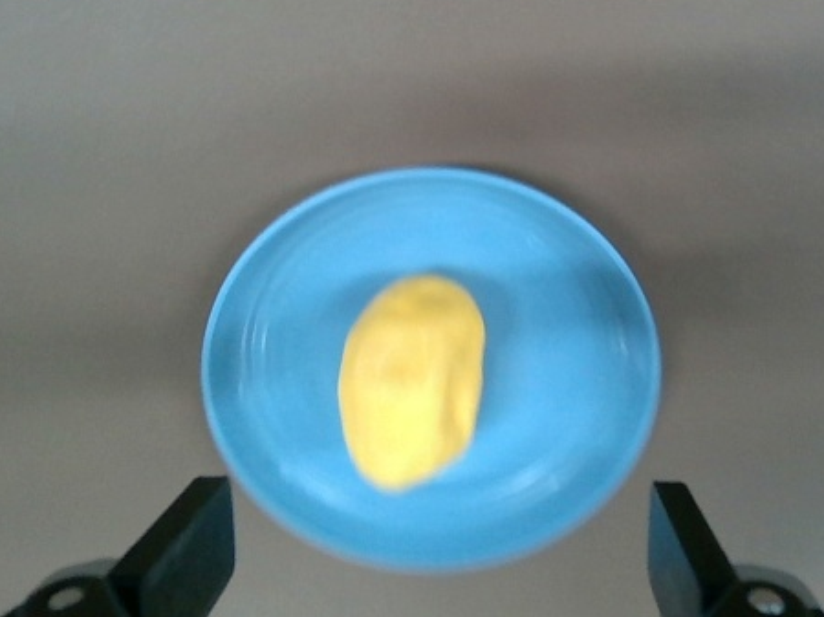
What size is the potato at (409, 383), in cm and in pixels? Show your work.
Physical size ≈ 8.6 cm
Edge pixels: (405, 488), (415, 276)
Apparent size = √((415 − 405)² + (488 − 276)²) = 212 px
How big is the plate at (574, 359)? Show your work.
Physical size ≈ 20.2 cm
Edge pixels: (202, 368), (660, 368)
Apparent size = 660 − 202 = 458 px
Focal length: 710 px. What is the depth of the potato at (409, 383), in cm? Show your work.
Distance from the camera = focal length × physical size ÷ apparent size = 710 × 8.6 ÷ 212 = 28.8 cm
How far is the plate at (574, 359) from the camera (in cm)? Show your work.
Distance from the camera = focal length × physical size ÷ apparent size = 710 × 20.2 ÷ 458 = 31.3 cm
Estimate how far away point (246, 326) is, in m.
0.312
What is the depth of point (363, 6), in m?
0.283
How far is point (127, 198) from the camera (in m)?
0.302
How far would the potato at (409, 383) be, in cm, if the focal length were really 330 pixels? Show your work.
Distance from the camera = focal length × physical size ÷ apparent size = 330 × 8.6 ÷ 212 = 13.4 cm
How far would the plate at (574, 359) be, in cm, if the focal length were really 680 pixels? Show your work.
Distance from the camera = focal length × physical size ÷ apparent size = 680 × 20.2 ÷ 458 = 30.0 cm
